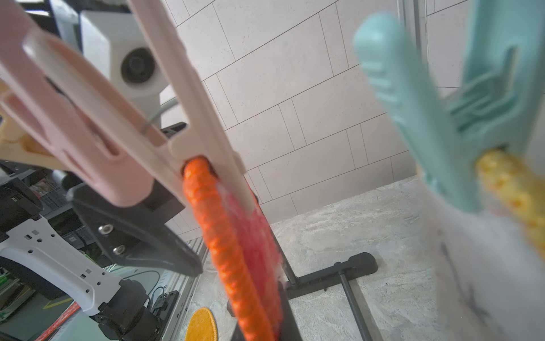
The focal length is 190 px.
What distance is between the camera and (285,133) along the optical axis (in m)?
0.557

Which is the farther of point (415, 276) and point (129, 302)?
point (129, 302)

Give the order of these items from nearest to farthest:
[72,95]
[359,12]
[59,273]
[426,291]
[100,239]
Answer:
[72,95] → [100,239] → [426,291] → [59,273] → [359,12]

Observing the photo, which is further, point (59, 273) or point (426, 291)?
point (59, 273)

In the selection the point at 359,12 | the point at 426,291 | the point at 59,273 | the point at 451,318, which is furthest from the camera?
the point at 359,12

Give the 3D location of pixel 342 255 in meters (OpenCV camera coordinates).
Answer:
(0.172, 0.154, 0.419)

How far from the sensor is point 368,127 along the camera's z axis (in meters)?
0.521

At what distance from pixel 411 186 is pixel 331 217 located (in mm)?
213

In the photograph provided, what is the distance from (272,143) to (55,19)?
0.487 metres

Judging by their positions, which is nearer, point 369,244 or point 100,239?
point 100,239

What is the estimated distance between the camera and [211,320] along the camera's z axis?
433 millimetres

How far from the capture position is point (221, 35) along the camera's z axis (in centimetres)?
47.5

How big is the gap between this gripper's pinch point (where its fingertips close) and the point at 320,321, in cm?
31.9

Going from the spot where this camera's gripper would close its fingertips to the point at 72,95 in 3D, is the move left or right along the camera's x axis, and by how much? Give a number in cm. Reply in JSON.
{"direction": "left", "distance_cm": 6.5}

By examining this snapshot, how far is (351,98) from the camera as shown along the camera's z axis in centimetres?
49.6

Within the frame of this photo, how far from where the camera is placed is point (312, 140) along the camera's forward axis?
556 millimetres

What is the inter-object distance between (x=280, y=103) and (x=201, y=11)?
27.5 centimetres

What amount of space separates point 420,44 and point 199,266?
57.9cm

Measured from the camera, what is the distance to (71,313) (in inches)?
27.42

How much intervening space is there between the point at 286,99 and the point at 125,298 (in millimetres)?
588

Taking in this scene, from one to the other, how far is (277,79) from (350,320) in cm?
51.0

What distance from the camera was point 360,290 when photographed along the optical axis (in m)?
0.349

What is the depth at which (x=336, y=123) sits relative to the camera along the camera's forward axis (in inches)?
20.74

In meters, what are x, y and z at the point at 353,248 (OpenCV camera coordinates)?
(0.198, 0.139, 0.423)

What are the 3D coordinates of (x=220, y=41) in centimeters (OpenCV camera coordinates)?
(-10.9, -32.7, 48.0)

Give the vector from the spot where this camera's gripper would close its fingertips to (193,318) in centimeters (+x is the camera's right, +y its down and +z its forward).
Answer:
(-17.1, 25.7, 36.4)

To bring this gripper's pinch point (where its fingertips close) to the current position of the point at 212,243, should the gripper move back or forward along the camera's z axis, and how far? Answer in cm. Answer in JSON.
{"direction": "back", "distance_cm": 4.1}
